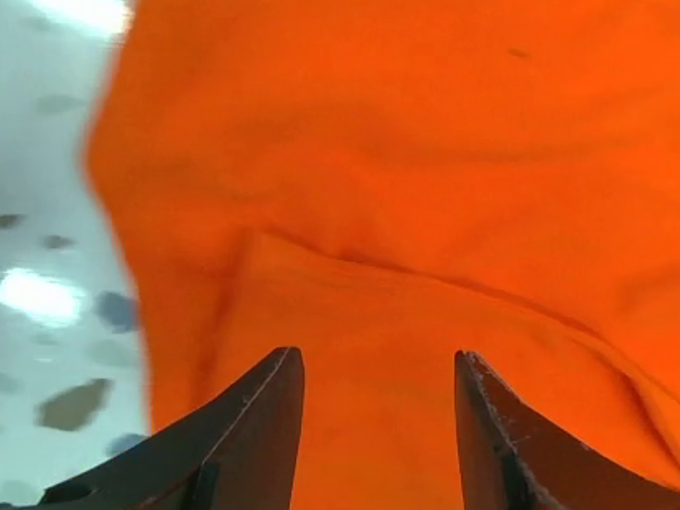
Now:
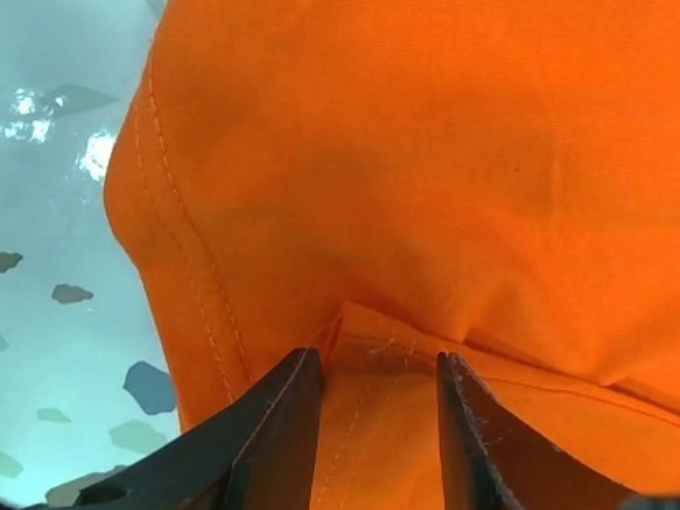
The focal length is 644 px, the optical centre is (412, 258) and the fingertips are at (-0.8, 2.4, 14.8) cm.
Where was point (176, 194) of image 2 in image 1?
[138, 151]
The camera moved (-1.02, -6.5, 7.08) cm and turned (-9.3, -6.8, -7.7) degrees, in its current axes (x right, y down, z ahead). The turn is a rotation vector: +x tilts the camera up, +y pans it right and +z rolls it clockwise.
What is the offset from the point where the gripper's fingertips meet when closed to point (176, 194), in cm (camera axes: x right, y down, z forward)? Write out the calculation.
Match in image 1: (138, 151)
Lens distortion: small
With the camera's turn undone = (138, 151) rotated by (9.3, 6.8, 7.7) degrees = (238, 15)
Disparity in y = 15 - 194 = -179 px
Pixels from centre = 15 - 258 = -243 px
Depth = (focal length × move down - pixels from centre × move ahead) / disparity = (644 × (-6.5) - (-243) × 7.08) / (-179) = (-4186 - (-1720.44)) / (-179) = -2465.56 / (-179) = 13.8 cm
Right of the camera = (x - centre x) × depth / focal length = (176 - 412) × 13.8 / 644 = -5.1 cm
Down from the camera = (y - centre y) × depth / focal length = (194 - 258) × 13.8 / 644 = -1.4 cm
Offset = (right, down, depth) - fingertips = (-5.1, -1.4, 13.8) - (-0.8, 2.4, 14.8) = (-4.3, -3.8, -1.0) cm
Would closing now pinch that exact spot? no
